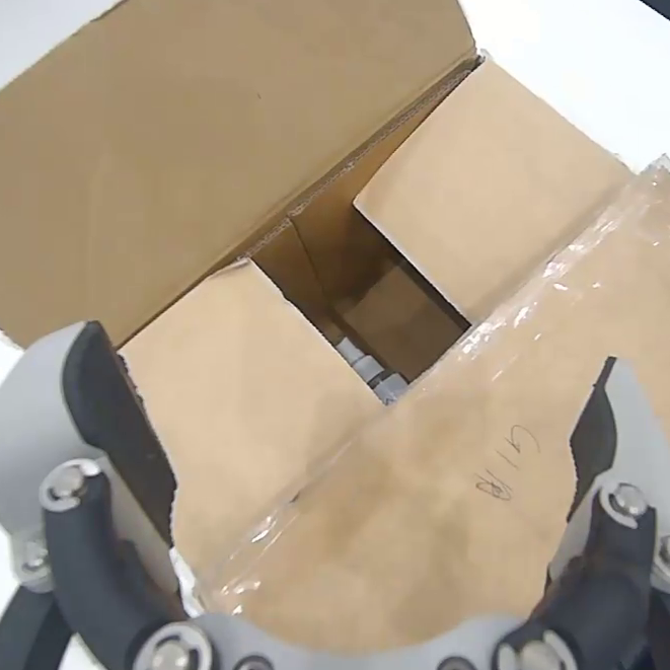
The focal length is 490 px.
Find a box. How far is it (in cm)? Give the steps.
Position in the image: (218, 121)
Edges: (106, 13), (432, 432)
Span in the image = √((432 - 106)² + (432 - 13)²) = 531 px
Real span ≈ 25.2 cm
Distance = focal length × real span / span in the image = 490 × 25.2 / 531 = 23.3 cm
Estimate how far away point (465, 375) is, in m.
0.23
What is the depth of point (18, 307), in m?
0.24
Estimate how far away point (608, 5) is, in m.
0.49
